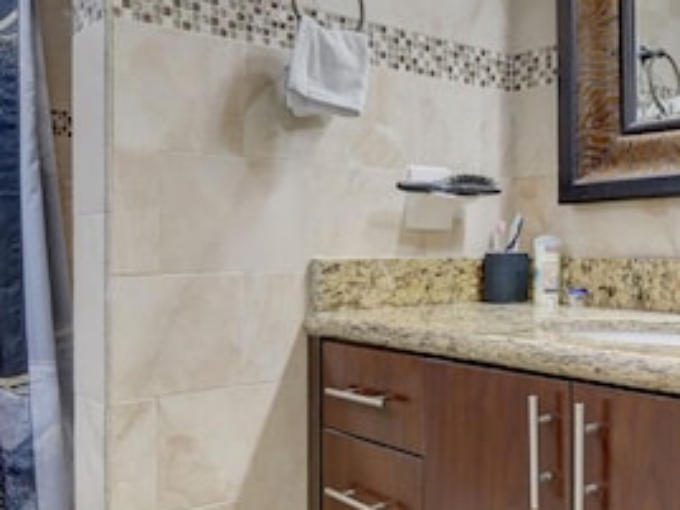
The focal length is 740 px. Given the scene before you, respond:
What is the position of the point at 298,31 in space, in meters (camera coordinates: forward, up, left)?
(1.34, 0.40, 0.08)

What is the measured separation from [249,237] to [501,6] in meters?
0.90

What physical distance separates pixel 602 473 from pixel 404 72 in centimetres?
94

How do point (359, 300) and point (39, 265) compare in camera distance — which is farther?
point (39, 265)

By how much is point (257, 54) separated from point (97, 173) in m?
0.37

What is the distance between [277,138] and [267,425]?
0.53m

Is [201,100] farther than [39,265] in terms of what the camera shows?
No

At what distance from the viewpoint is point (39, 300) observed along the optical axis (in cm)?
179

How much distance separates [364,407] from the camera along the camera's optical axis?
4.22 ft

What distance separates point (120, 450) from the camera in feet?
3.90

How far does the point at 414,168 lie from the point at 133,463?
80 cm

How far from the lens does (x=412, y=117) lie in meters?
1.59

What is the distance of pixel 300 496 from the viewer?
1.41m

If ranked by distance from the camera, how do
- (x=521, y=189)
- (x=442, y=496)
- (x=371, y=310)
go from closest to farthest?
(x=442, y=496), (x=371, y=310), (x=521, y=189)

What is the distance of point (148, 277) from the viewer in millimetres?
1211

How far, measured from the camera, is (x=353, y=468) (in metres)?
1.32

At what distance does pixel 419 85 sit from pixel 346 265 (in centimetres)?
45

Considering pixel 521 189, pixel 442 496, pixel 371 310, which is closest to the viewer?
pixel 442 496

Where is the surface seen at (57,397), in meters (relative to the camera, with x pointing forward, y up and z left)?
(1.80, -0.35, 0.71)

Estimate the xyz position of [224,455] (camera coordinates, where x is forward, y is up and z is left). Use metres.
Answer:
(1.31, -0.36, 0.21)

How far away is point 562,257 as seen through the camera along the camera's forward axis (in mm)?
1692

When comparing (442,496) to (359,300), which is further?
(359,300)

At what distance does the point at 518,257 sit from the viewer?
1.69 metres
